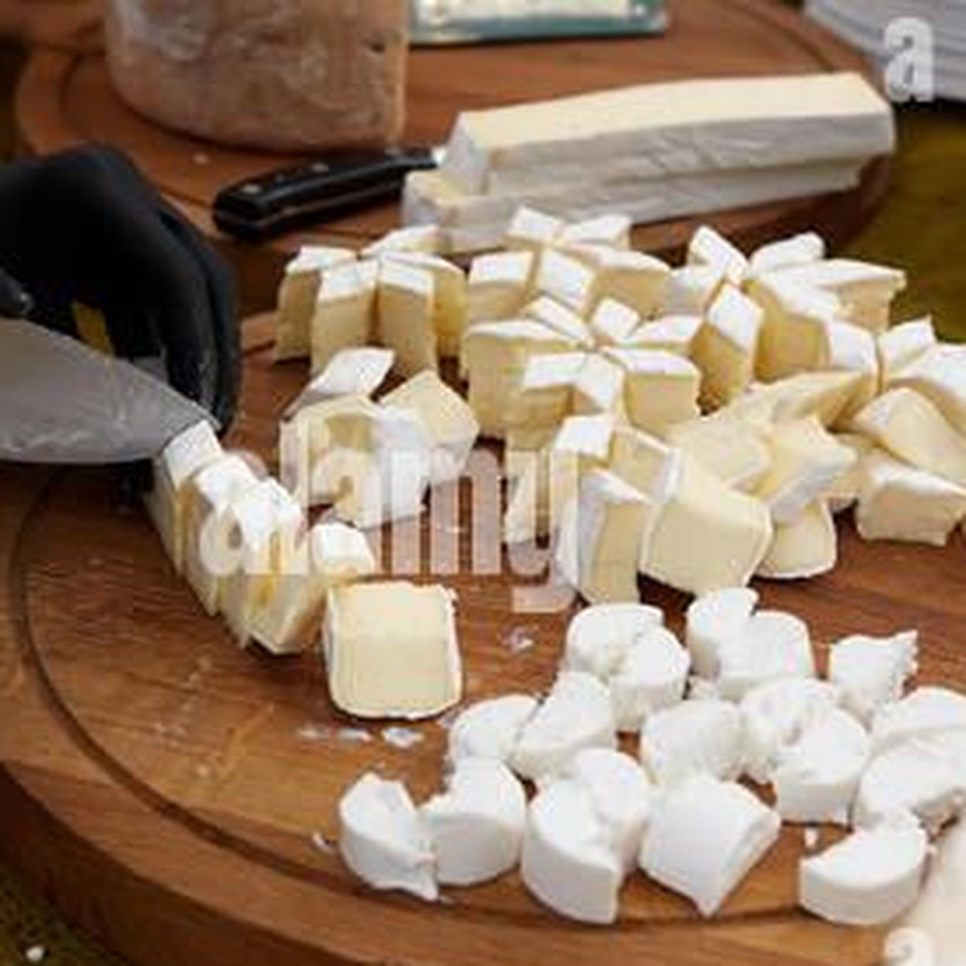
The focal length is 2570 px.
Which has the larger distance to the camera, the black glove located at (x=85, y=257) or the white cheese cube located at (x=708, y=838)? The more distant is the black glove.
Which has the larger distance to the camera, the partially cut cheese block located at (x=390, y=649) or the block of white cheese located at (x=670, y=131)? The more distant is the block of white cheese.
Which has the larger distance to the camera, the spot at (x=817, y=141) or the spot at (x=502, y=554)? The more distant is the spot at (x=817, y=141).
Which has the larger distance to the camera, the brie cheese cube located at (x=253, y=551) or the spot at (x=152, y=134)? The more distant is the spot at (x=152, y=134).
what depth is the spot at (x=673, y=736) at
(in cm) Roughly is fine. I'd say 69 centimetres.
